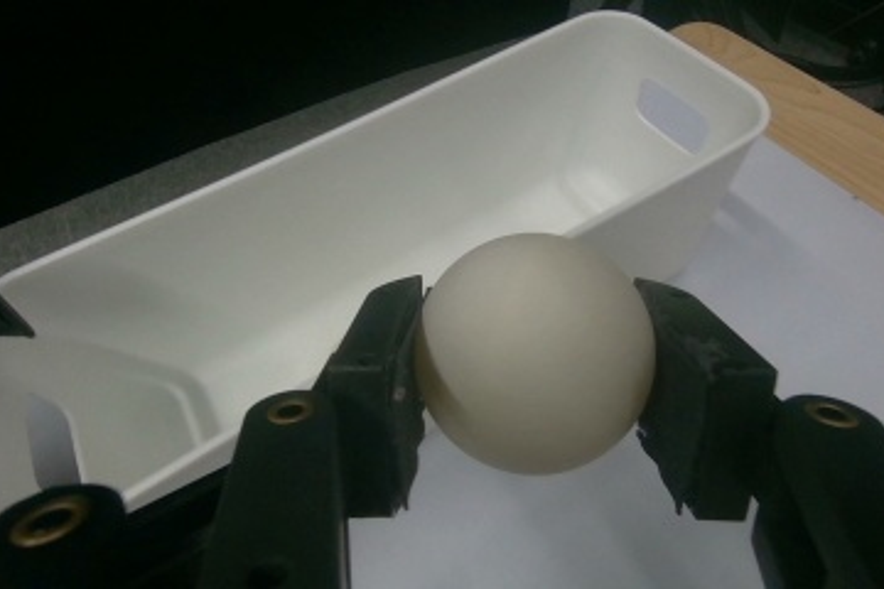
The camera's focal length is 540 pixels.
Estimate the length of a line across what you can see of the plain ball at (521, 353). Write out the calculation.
Physical size ≈ 3.9 cm
Edges: (416, 353), (654, 353)
Size in the image = 654 − 416 = 238 px
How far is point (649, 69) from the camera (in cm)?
23.7
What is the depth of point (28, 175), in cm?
101.7
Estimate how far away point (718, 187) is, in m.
0.21
